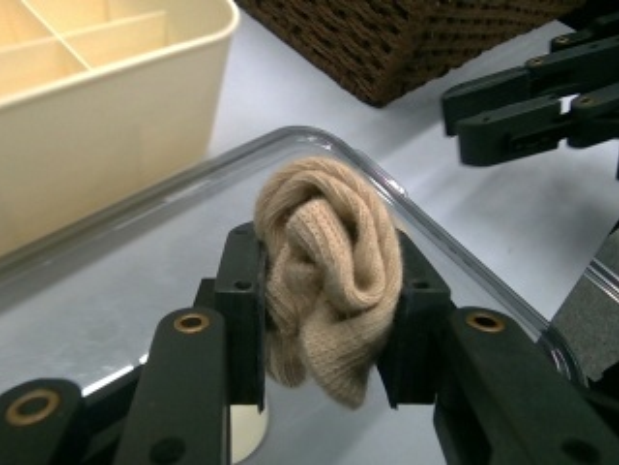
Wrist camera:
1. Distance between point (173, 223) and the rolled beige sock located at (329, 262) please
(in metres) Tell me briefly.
Close to 0.134 m.
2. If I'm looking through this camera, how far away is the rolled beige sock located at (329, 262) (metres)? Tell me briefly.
The depth is 0.081 m.
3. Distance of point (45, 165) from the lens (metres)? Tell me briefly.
About 0.144 m from the camera.
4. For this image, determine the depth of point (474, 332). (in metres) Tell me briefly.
Estimated at 0.071 m.
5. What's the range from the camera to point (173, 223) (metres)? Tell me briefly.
Looks like 0.196 m.
